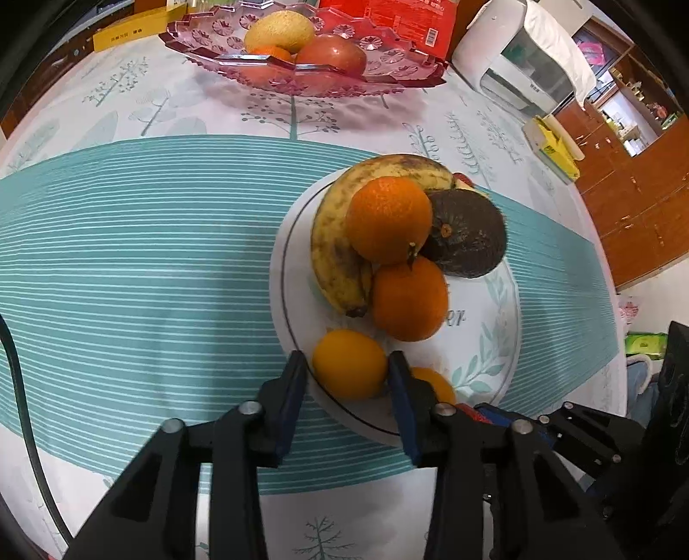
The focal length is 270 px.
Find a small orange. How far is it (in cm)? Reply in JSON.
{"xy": [388, 220], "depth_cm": 9.7}
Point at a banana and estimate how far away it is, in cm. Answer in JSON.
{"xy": [343, 275], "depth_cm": 12.0}
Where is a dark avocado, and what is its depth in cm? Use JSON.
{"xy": [467, 240], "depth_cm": 12.4}
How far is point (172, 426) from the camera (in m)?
0.063
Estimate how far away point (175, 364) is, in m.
0.108
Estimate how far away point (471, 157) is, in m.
0.253
